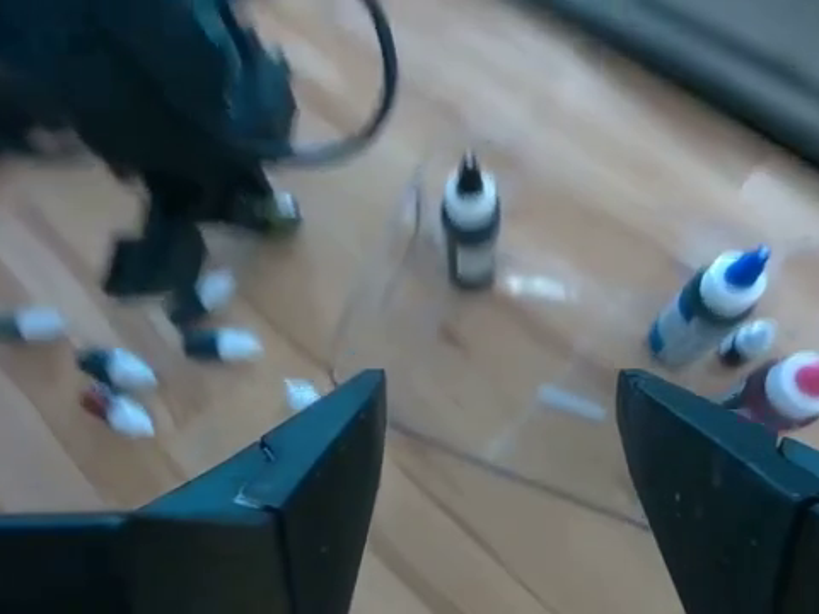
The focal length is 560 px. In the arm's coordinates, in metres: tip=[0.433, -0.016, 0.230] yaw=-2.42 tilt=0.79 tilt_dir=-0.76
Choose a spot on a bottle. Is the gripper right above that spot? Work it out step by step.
Bottle: at (712, 306)
Where the gripper would land: (513, 506)
Offset right in the picture ≈ 0.103 m
Offset up in the picture ≈ 0.089 m
Picture right, in the arm's axes = (cos(yaw), sin(yaw)) = (cos(-2.42), sin(-2.42)) = (-0.751, -0.661)
Picture up, in the arm's axes = (-sin(yaw), cos(yaw)) = (0.661, -0.751)
Move = offset right * picture right + offset up * picture up = 0.103 * (-0.751, -0.661) + 0.089 * (0.661, -0.751) = (-0.019, -0.135) m
Goal = tip + move = (0.433, -0.016) + (-0.019, -0.135) = (0.414, -0.151) m
Length of the move = sqrt((-0.019)^2 + (-0.135)^2) = 0.136 m
Lined up (within 0.02 m)? 0.136 >= 0.02, so no
